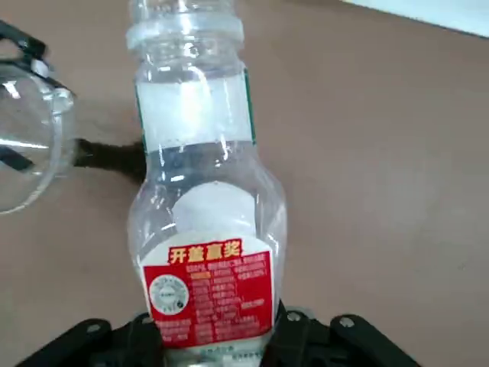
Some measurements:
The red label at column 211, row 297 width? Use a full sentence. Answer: Measured across, the red label at column 211, row 297 comes to 3.7 centimeters.
